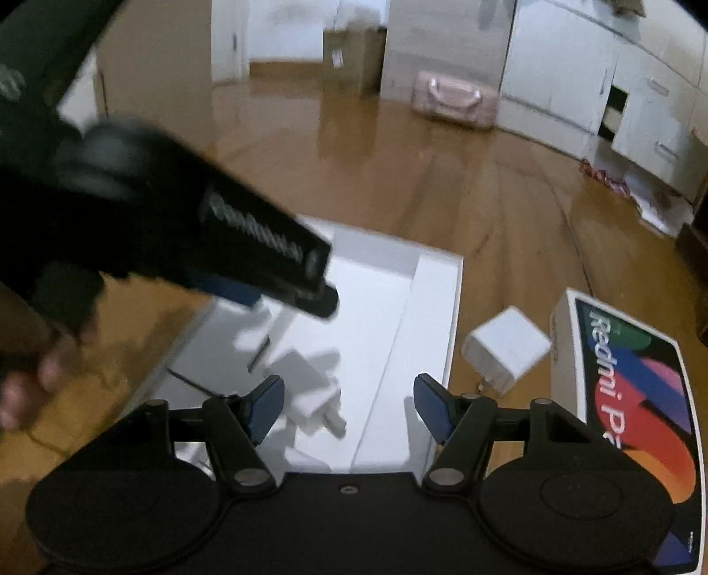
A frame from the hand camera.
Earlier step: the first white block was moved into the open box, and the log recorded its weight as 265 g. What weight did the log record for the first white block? 265 g
What distance separates the point located at 508,345 from the camera? (Unit: centimetres) About 24 cm.
Report the depth value at the wooden floor located at 508,212. (Unit: centimetres) About 47 cm.
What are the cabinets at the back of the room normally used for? They are normally used for storing things.
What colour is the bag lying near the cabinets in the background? The bag is pink.
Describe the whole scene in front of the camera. An open white box holding a white plug-like block sits on a shiny brown surface, with another white block and a colourful Redmi box to its right. A dark device held by a hand reaches in from the left, and black gripper parts are along the bottom edge. White cabinets and a pink bag are in the background.
